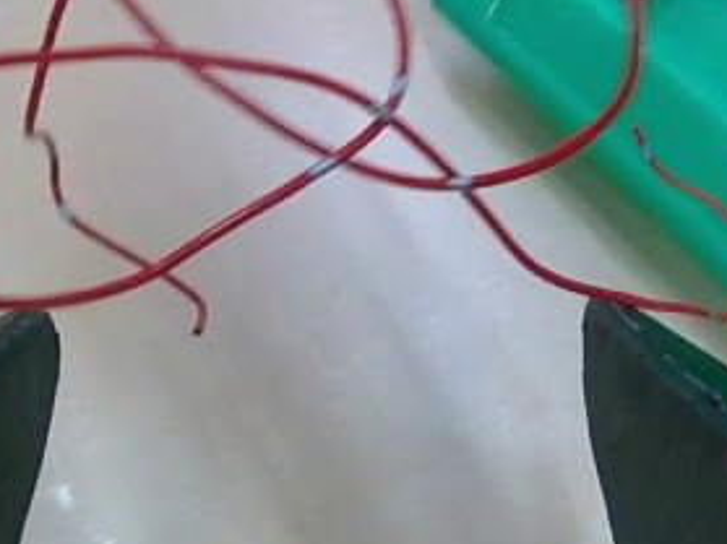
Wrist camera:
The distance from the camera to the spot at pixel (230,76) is 255 mm.
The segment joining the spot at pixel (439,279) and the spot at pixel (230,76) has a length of 74 mm.
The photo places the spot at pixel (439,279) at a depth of 236 mm.
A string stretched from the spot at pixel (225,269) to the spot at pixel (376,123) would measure 49 mm.
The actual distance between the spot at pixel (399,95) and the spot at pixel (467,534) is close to 102 mm.
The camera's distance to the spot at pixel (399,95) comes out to 246 mm.
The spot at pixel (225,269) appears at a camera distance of 241 mm.
